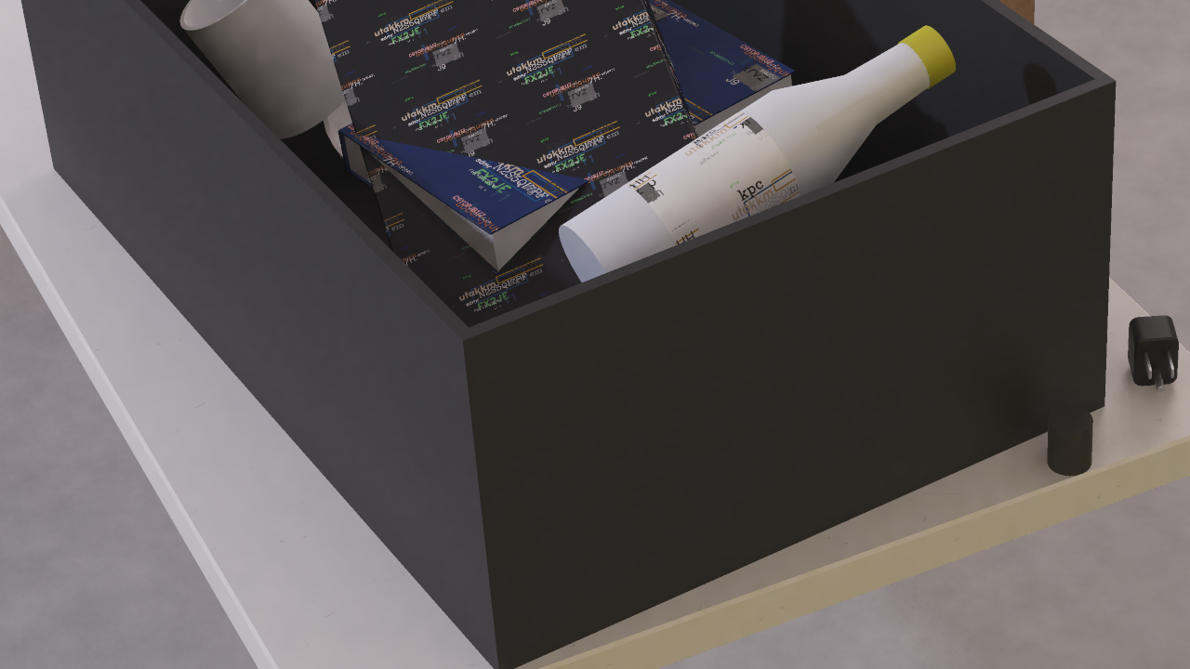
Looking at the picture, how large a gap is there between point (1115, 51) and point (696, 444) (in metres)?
1.728

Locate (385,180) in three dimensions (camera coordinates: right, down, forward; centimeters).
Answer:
(-11.8, -8.7, 184.9)

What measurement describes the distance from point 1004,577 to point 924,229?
1.015 meters

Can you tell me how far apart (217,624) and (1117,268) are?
912mm

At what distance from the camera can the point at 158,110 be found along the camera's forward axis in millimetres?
1909

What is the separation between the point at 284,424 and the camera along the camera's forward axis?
1911 millimetres

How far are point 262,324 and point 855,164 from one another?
1.293 feet

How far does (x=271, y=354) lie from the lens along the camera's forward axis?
1.886 m

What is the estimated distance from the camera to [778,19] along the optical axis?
2049mm

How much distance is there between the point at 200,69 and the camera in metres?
1.825

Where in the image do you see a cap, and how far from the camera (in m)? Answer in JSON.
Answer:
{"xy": [1070, 440], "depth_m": 1.820}

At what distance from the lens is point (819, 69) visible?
6.644 feet

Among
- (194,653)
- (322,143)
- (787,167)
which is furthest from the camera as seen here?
(194,653)

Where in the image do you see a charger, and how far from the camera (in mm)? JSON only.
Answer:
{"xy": [1153, 351], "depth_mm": 1881}

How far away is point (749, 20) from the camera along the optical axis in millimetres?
2084

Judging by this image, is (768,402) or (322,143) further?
(322,143)

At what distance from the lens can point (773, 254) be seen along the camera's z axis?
1.685 metres

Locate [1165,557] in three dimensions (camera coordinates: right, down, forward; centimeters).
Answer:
(47.1, 18.5, 271.0)

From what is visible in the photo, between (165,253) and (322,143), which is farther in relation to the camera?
(322,143)
